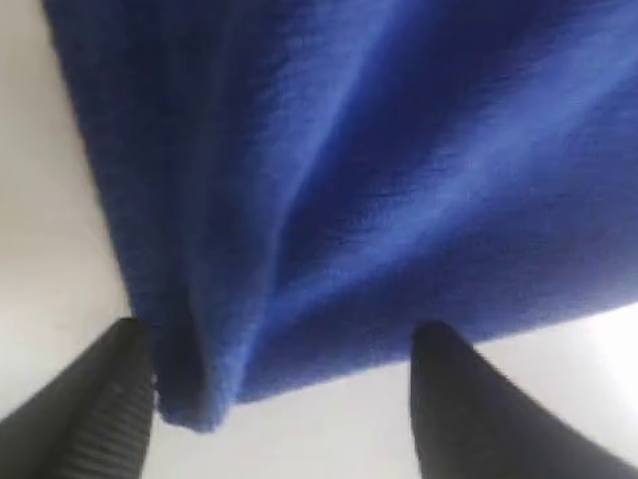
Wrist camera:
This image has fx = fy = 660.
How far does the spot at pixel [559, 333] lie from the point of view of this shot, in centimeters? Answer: 21
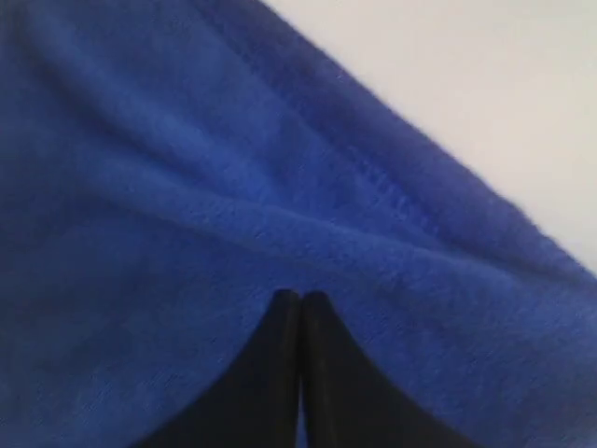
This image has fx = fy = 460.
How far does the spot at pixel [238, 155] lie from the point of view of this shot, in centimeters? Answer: 17
